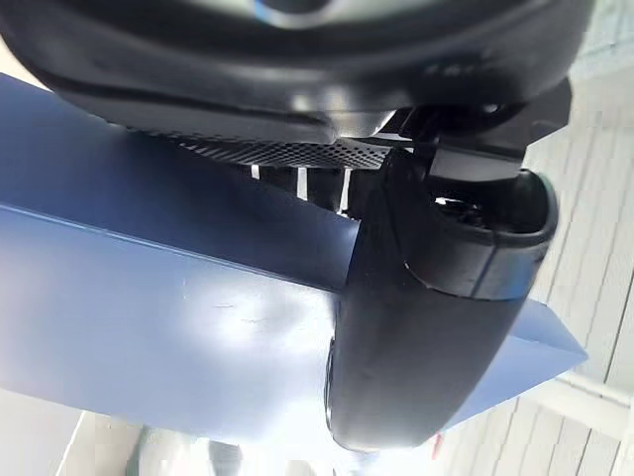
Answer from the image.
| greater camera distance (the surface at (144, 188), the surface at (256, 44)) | the surface at (144, 188) |
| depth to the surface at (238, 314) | 9.3 cm |
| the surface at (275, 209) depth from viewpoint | 9.8 cm |
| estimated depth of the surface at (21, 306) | 9.9 cm |
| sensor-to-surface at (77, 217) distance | 7.9 cm |
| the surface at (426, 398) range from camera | 6.7 cm |
